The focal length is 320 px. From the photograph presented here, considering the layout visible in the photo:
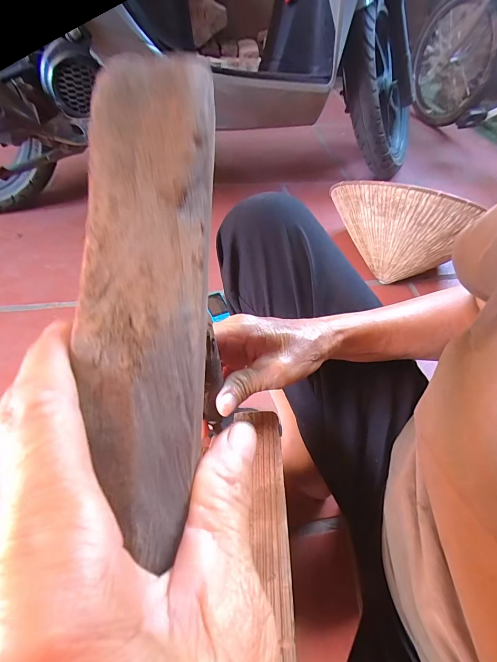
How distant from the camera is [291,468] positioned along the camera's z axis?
49.4cm

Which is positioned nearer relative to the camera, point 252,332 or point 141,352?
point 141,352

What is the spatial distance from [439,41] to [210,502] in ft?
7.67

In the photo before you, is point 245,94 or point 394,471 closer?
point 394,471

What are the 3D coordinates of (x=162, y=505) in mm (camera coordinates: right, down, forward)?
(-25, 50, 93)

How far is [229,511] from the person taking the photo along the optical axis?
0.09m

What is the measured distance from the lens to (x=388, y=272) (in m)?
0.81

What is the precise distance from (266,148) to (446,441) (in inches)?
46.40

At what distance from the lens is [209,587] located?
0.252ft

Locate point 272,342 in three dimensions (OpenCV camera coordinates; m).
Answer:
(0.018, 0.009, 0.242)

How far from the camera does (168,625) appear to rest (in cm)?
6.9

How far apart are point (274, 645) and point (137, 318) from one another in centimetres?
23.8

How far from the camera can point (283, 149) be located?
117.7 centimetres

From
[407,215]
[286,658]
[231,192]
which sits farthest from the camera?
[231,192]

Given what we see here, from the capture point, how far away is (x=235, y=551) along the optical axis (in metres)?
0.09

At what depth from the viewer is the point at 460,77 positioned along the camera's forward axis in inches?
57.06

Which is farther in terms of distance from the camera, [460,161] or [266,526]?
[460,161]

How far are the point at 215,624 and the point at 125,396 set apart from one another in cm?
5.9

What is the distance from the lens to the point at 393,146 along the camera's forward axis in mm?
1199

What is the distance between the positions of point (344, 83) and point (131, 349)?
1.18m

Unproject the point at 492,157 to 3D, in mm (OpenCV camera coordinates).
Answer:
(993, -707, 1320)

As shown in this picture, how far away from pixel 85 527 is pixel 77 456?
0.02m

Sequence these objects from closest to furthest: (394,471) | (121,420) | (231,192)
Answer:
1. (121,420)
2. (394,471)
3. (231,192)
